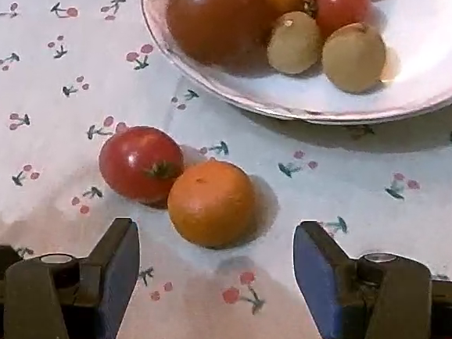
Q1. When shrinking the frame from the right edge only, which survives the crop longest, the small orange seen at <210, 201> or the red tomato seen at <140, 165>?
A1. the red tomato

Q2. Should a rope on the red tomato seen at <140, 165> be pulled rightwards to centre it in the frame?
A2. yes

